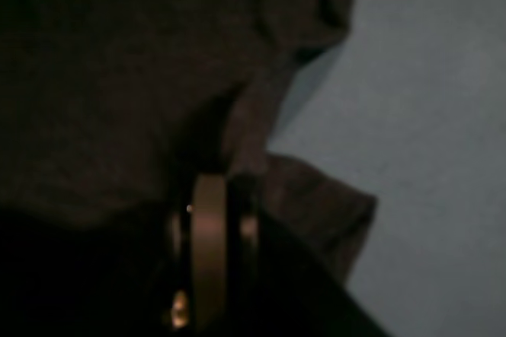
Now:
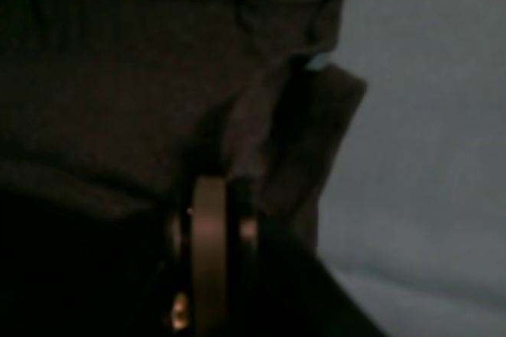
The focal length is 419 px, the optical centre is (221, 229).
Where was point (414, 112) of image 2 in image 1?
[401, 282]
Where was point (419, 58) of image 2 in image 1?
[407, 220]
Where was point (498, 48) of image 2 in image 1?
[493, 213]
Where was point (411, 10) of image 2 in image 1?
[399, 165]
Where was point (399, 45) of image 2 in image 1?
[385, 204]
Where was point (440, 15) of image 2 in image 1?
[430, 173]
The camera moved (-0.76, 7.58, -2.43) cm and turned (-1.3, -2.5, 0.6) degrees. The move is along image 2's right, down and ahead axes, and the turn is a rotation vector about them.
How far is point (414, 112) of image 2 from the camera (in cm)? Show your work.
Match in image 1: (401, 282)
Lens distortion: small
With the camera's turn undone = (401, 282) rotated by (1.3, 2.5, -0.6) degrees = (423, 271)
Shift in y = 271 - 112 = 159 px
Pixels from centre = 271 - 229 = 42 px
Depth = (focal length * move down - pixels from centre * move ahead) / shift = (419 * 7.58 - 42 * (-2.43)) / 159 = (3176.02 - (-102.06)) / 159 = 3278.08 / 159 = 20.6 cm
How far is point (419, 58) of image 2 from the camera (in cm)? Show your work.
Match in image 1: (407, 220)
Lens distortion: small
With the camera's turn undone = (407, 220) rotated by (1.3, 2.5, -0.6) degrees = (429, 208)
Shift in y = 208 - 58 = 150 px
Pixels from centre = 208 - 229 = -21 px
Depth = (focal length * move down - pixels from centre * move ahead) / shift = (419 * 7.58 - (-21) * (-2.43)) / 150 = (3176.02 - 51.03) / 150 = 3124.99 / 150 = 20.8 cm
